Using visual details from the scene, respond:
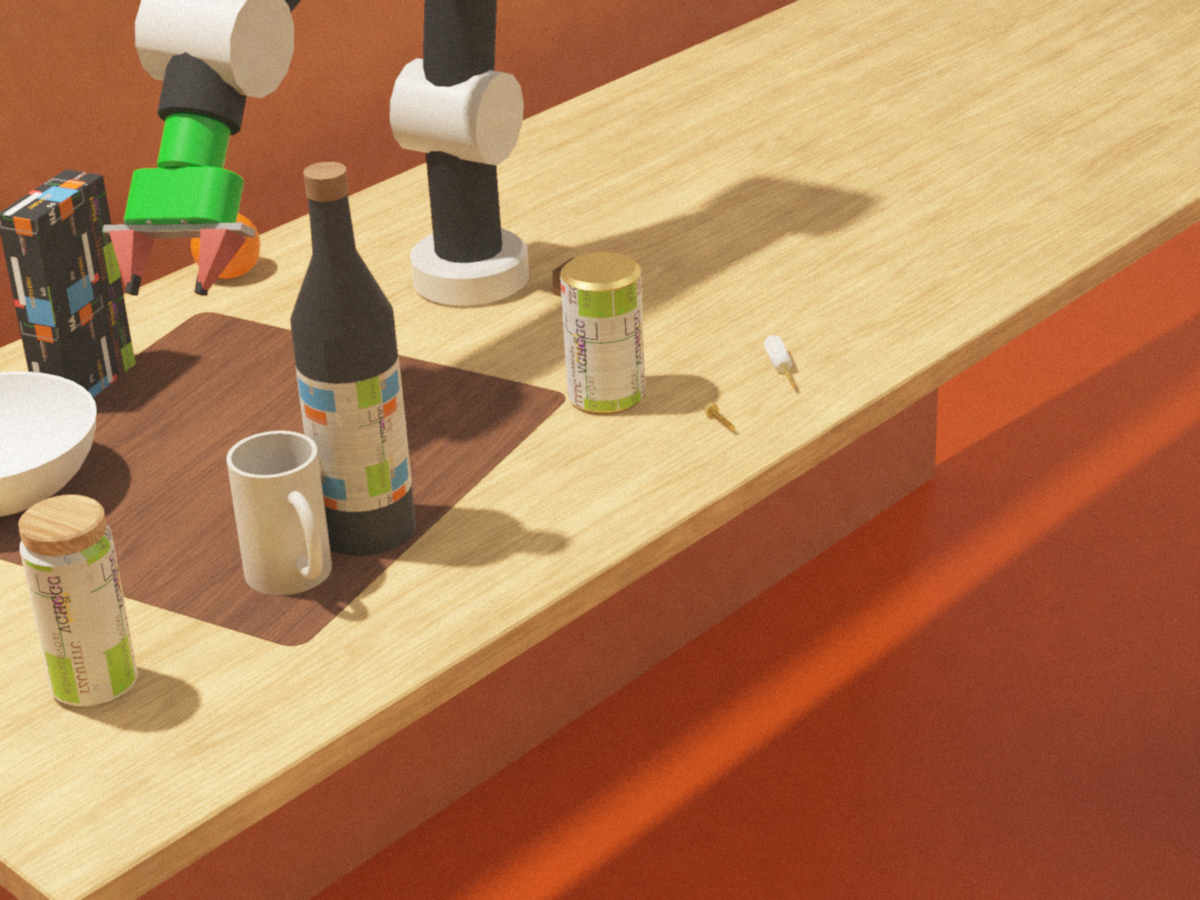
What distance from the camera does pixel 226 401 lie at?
190.5 centimetres

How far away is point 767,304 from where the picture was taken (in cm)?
201.6

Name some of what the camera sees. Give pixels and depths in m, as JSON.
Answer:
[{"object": "screwdriver", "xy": [779, 356], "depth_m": 1.899}, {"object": "jar", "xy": [77, 601], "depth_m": 1.492}]

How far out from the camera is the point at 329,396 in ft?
5.316

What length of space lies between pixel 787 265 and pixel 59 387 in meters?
0.680

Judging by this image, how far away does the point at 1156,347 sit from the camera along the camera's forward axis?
152.17 inches

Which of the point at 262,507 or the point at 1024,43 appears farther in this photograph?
the point at 1024,43

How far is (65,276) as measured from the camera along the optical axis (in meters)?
1.854

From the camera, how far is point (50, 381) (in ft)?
6.001

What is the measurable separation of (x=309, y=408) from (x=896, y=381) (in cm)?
52.7

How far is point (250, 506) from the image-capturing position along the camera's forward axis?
1614mm

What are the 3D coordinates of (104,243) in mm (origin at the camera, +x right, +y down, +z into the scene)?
(-422, -176, 1895)

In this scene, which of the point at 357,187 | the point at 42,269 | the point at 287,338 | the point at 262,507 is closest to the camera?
the point at 262,507

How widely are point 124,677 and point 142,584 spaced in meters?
0.141

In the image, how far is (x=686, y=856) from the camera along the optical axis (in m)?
2.795

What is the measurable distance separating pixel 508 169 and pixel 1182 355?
6.210 ft

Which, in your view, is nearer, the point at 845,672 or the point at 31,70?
the point at 31,70

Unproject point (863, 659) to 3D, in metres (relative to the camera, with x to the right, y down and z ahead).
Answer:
(0.371, 0.295, 3.131)
